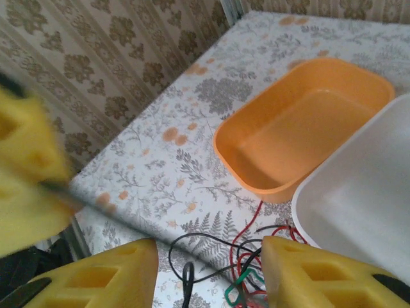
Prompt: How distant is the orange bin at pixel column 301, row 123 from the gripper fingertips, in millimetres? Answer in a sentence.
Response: From the end effector fingertips to the orange bin at pixel column 301, row 123 it is 382 millimeters.

